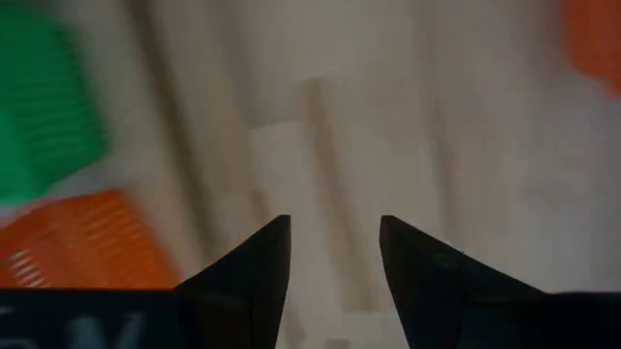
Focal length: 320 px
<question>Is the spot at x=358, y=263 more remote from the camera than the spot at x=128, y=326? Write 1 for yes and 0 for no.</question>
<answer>1</answer>
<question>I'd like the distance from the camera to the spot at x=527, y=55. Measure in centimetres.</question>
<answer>19.6cm</answer>
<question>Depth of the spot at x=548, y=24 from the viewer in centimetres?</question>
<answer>18.9cm</answer>
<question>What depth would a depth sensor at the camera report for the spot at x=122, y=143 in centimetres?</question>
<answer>26.9cm</answer>
